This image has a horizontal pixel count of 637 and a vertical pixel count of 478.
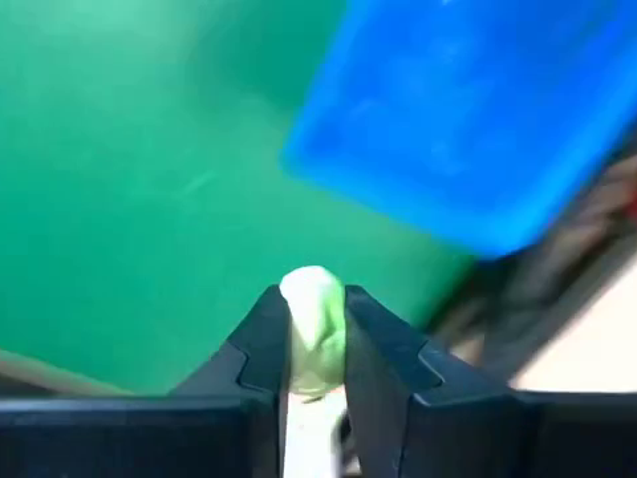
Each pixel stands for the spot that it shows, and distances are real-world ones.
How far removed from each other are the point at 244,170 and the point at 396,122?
9.7cm

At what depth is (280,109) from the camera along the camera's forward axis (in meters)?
0.24

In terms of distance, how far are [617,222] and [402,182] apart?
4.68 inches

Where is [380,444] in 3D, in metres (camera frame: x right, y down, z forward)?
(0.011, 0.036, 0.076)

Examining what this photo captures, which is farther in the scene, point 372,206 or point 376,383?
point 372,206

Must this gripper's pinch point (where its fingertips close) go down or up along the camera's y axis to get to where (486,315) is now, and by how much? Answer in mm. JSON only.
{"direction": "down", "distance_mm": 30}

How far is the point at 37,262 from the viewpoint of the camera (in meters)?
0.27

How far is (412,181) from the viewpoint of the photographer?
208mm

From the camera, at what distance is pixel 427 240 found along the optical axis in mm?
287

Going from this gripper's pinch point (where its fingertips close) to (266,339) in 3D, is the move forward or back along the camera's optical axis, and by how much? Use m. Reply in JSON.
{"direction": "back", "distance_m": 0.034}

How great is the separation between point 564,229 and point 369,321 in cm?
19.1

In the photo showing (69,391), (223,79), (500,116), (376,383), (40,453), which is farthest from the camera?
(69,391)

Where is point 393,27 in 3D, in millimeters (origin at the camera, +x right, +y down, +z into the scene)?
(30, -85, 177)

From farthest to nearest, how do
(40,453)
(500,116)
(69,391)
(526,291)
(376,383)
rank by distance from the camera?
(69,391)
(526,291)
(500,116)
(376,383)
(40,453)

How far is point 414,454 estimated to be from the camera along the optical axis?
2.45 inches

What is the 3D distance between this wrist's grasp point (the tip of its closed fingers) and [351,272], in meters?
0.18

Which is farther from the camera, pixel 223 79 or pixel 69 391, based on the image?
pixel 69 391

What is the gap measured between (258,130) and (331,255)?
0.307ft

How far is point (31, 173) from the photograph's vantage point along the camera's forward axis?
0.24 meters

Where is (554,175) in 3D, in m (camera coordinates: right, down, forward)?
(0.109, -0.029, 0.210)

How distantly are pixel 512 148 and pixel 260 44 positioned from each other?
133 mm

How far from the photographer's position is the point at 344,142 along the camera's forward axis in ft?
0.63

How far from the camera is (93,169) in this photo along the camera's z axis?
0.24 metres

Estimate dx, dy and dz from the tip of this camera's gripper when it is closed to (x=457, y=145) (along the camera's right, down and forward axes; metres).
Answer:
(0.062, -0.061, 0.093)

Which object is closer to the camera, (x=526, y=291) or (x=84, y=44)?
(x=84, y=44)

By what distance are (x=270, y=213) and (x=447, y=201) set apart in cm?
10.6

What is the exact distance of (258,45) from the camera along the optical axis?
0.22 meters
